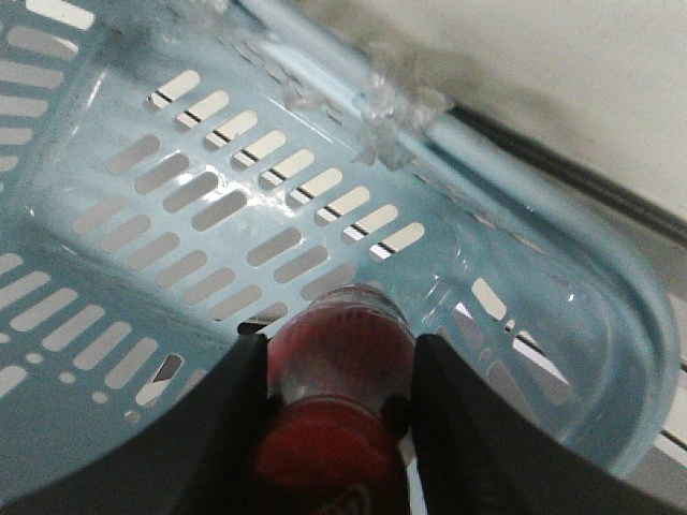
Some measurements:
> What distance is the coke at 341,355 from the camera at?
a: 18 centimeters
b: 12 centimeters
b
